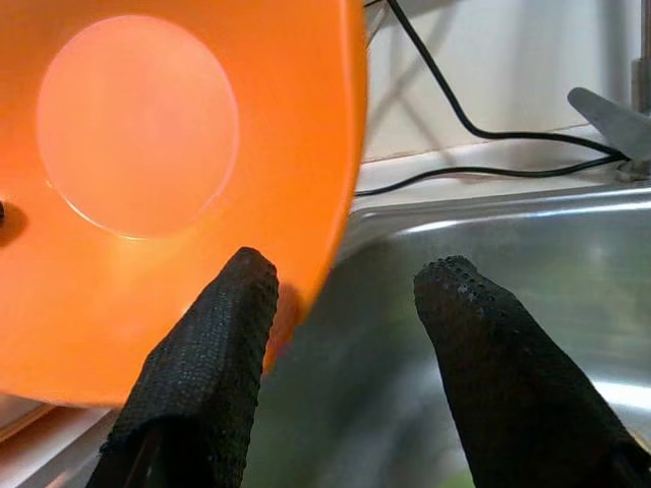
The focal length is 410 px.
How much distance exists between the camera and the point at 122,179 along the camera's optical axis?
0.178 m

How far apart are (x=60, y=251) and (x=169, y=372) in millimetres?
152

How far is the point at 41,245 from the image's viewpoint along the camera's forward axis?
6.96 inches

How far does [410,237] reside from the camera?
0.371m

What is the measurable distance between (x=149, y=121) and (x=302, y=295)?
0.362 feet

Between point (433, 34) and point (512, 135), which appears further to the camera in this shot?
point (433, 34)

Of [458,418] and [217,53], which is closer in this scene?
[458,418]

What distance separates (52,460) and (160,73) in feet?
0.638

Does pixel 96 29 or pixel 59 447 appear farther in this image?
pixel 59 447

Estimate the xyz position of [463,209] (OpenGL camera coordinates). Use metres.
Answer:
(0.125, 0.026, -0.366)

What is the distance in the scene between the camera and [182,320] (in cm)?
7.0

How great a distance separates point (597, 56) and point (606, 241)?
0.171 metres

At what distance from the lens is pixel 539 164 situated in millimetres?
389

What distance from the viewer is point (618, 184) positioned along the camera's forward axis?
12.41 inches

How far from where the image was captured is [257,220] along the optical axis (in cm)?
15.6

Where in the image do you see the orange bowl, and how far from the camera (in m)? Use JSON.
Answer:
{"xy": [133, 153], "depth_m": 0.177}

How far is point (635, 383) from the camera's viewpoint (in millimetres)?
327

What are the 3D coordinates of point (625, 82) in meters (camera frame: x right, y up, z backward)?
(0.263, 0.137, -0.351)
